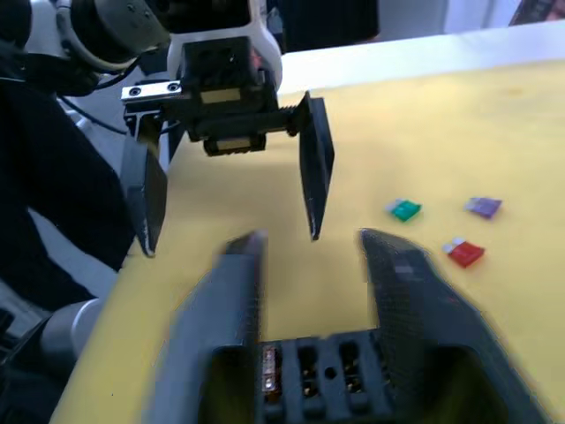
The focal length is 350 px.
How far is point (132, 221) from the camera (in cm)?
14.5
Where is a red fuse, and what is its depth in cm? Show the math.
Pixel: (463, 252)
Opposite edges: (452, 241), (476, 260)
Size in pixels = √((476 - 452)² + (260 - 241)²) = 31 px
True size ≈ 1.8 cm
Depth = focal length × true size / size in pixels = 350 × 1.8 / 31 = 20.3 cm
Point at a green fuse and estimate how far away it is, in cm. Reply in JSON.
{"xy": [403, 208], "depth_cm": 24.3}
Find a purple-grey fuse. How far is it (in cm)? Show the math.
Pixel: (485, 207)
Opposite edges: (470, 199), (496, 210)
Size in pixels = √((496 - 470)² + (210 - 199)²) = 28 px
True size ≈ 1.9 cm
Depth = focal length × true size / size in pixels = 350 × 1.9 / 28 = 23.8 cm
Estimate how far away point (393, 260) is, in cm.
7.8
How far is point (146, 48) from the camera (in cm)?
27.1
